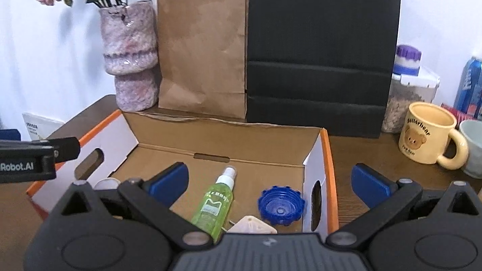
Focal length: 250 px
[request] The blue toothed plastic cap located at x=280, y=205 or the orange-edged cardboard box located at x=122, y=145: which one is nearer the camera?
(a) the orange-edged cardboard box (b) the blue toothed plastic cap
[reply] (b) the blue toothed plastic cap
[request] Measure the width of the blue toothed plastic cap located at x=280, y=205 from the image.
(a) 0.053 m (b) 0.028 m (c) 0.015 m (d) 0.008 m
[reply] (a) 0.053 m
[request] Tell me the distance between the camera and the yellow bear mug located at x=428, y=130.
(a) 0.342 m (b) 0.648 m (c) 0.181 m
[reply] (a) 0.342 m
